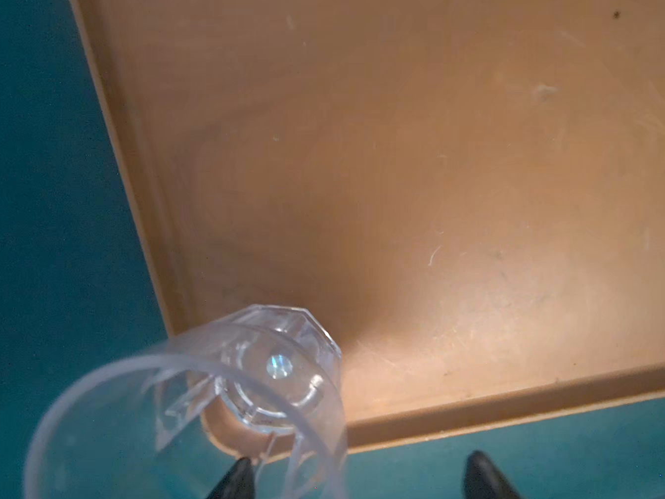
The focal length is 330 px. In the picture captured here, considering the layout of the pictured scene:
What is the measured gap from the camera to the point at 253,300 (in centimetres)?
16.4

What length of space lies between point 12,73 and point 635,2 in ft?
0.90

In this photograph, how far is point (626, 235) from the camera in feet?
0.47

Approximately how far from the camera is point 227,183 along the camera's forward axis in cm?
16.1

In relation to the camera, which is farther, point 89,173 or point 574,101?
point 89,173

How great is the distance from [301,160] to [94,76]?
0.09m

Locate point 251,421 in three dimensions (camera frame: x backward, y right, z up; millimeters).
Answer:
(-166, -40, -81)

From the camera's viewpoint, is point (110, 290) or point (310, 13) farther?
point (110, 290)

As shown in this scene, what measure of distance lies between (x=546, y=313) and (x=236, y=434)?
16.3cm

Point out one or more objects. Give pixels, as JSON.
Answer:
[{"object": "clear faceted glass", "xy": [272, 365]}]

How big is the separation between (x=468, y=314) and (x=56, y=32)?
0.22 meters

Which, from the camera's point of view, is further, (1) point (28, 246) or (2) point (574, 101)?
(1) point (28, 246)

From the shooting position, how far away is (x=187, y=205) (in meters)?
0.16

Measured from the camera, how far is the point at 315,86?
0.15 m

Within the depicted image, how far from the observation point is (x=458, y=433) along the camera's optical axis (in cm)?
15.7

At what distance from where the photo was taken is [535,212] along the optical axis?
147 millimetres

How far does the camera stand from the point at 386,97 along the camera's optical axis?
5.93 inches

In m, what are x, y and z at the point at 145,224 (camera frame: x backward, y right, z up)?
(-0.165, -0.087, 0.010)
